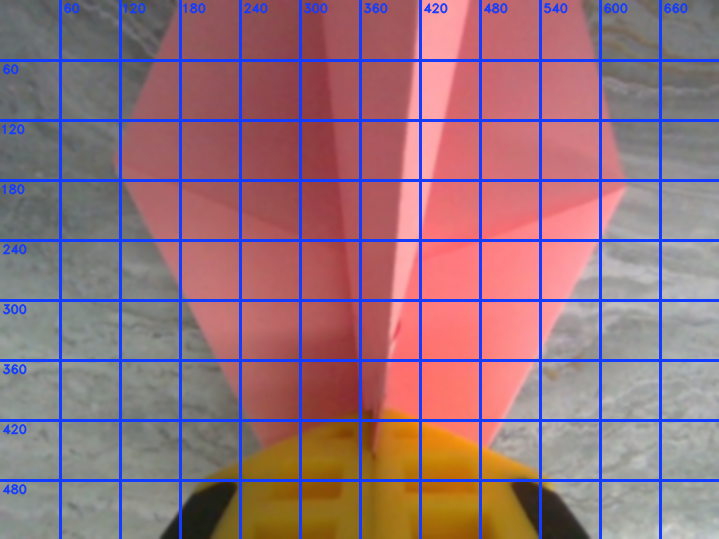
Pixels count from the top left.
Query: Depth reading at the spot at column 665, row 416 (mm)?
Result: 122
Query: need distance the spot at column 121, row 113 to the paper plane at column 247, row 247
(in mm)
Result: 36
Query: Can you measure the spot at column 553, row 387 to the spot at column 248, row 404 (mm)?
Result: 77
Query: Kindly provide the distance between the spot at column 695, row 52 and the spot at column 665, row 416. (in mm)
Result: 95
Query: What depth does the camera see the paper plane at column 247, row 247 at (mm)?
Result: 88
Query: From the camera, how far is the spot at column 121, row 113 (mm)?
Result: 86
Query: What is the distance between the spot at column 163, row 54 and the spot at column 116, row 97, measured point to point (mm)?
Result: 13
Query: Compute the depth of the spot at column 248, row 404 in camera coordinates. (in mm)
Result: 98
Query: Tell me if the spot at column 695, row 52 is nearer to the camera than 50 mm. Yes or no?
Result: no
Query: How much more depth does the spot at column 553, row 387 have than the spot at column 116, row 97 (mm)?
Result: 29
